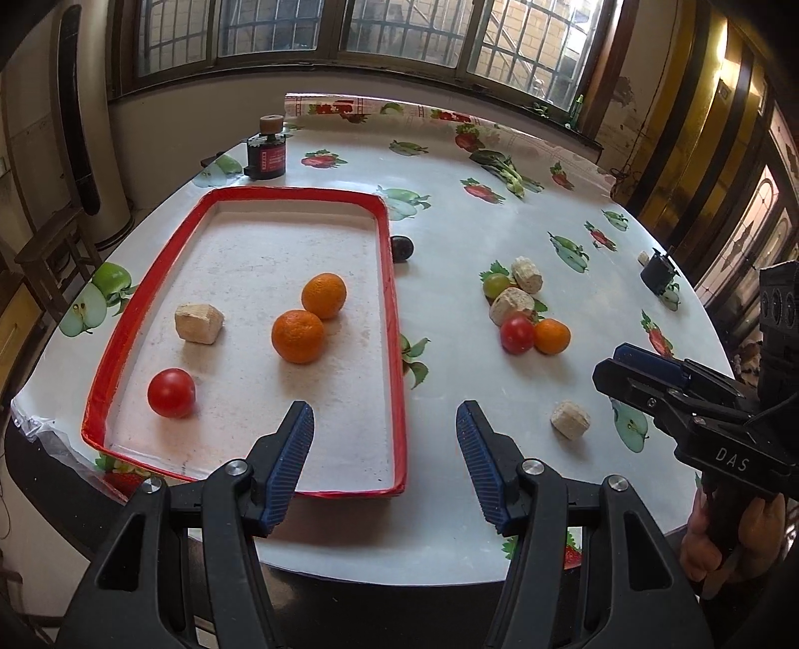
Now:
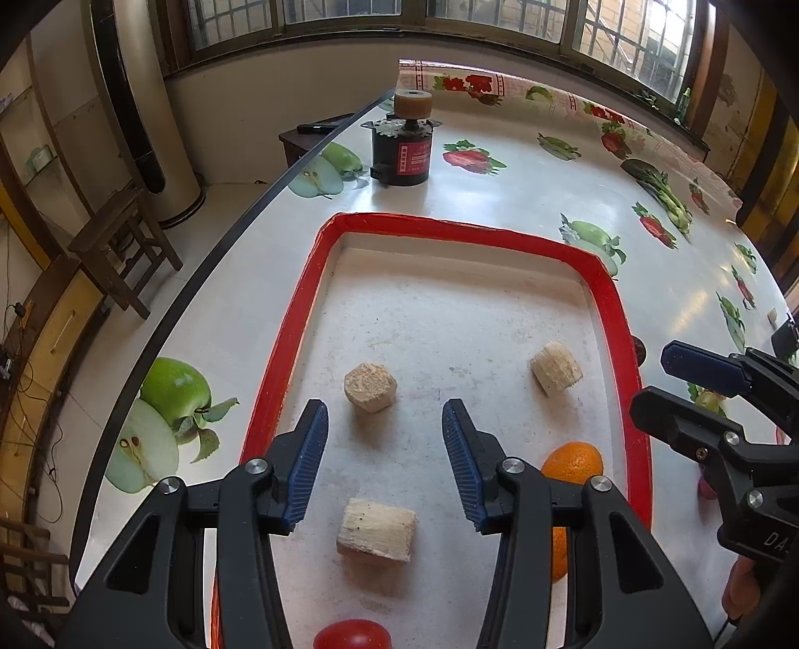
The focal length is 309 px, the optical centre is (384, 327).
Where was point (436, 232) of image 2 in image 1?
[272, 194]
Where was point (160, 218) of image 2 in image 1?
[96, 240]
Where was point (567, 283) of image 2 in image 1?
[361, 219]
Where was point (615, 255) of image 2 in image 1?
[419, 205]
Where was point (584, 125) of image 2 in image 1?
[438, 130]
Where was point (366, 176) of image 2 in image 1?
[241, 174]
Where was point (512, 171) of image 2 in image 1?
[352, 165]
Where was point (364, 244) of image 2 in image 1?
[231, 208]
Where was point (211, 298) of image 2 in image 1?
[140, 236]
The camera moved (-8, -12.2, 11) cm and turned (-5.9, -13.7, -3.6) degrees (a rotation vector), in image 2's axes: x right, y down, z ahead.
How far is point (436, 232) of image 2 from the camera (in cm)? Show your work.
Same point in image 1: (272, 194)
Lens distortion: too large to triangulate
Estimated depth ≈ 20.4 cm
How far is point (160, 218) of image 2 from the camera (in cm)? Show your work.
Same point in image 1: (96, 240)
Lens distortion: too large to triangulate
Estimated depth ≈ 140.2 cm
